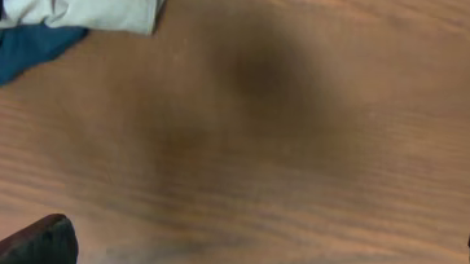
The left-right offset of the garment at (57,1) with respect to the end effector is 5.4 inches to the left.
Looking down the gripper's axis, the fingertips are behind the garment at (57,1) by 7.4 inches.
